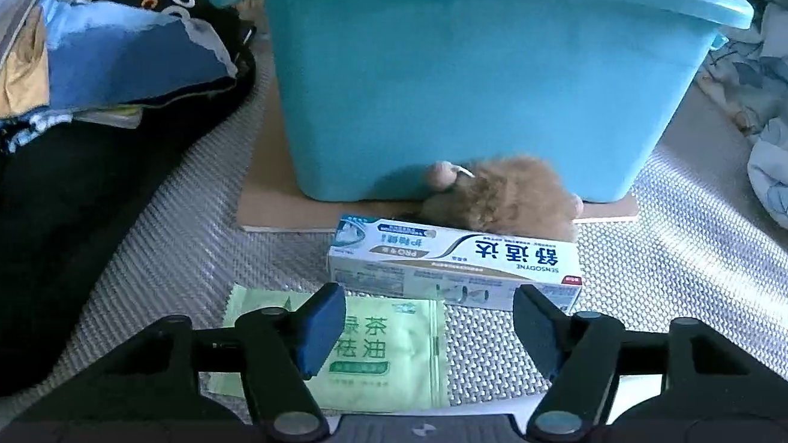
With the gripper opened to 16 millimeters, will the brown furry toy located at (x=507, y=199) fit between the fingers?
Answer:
No.
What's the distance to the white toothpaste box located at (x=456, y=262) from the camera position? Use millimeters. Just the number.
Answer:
200
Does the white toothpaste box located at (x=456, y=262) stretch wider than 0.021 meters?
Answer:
Yes.
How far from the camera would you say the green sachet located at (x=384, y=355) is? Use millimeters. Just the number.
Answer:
182
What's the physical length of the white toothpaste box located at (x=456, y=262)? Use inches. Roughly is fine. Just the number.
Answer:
5
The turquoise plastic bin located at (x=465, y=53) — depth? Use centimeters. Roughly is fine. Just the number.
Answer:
18
